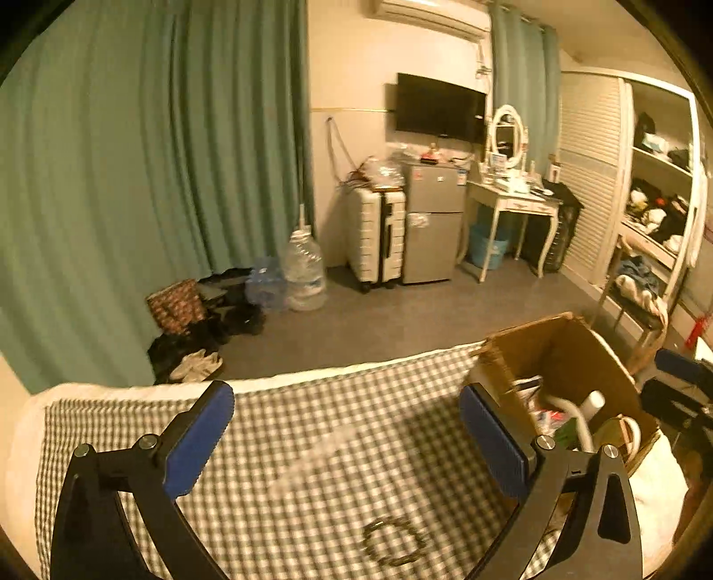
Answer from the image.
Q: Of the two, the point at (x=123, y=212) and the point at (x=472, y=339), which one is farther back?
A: The point at (x=472, y=339), by depth.
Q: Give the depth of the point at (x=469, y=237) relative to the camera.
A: 1.95 m.
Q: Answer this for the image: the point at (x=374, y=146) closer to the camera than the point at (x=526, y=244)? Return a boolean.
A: True
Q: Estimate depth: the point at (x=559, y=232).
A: The point at (x=559, y=232) sits about 1.71 m away.
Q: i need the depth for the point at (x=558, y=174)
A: Somewhere near 1.72 m.
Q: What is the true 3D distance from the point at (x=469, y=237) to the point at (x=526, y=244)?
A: Straight line: 0.67 m.
